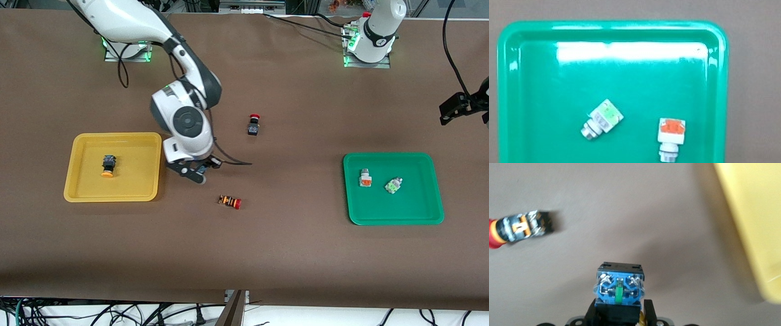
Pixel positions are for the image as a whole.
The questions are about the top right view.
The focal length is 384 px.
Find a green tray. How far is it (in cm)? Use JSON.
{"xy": [610, 27], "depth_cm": 54.3}
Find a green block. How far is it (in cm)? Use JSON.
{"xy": [605, 118], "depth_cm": 55.6}
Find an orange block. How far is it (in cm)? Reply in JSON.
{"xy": [669, 136], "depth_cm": 55.1}
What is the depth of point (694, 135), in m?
0.577
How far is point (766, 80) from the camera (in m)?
0.561
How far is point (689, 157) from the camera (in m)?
0.582
